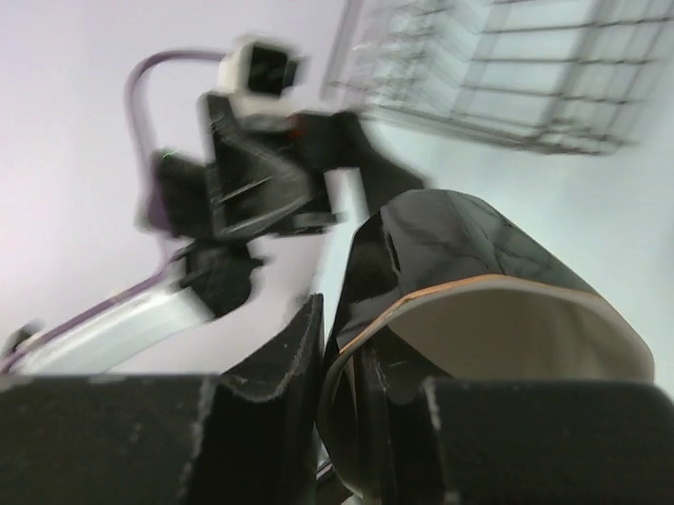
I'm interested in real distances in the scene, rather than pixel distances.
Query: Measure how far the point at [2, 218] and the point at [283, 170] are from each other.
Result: 24.3 in
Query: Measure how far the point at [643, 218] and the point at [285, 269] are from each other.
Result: 26.3 in
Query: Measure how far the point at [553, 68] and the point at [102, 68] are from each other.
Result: 23.9 in
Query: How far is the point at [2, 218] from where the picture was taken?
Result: 24.3 in
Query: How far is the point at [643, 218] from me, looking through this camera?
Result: 12.0 in
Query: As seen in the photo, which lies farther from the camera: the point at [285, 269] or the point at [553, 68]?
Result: The point at [285, 269]
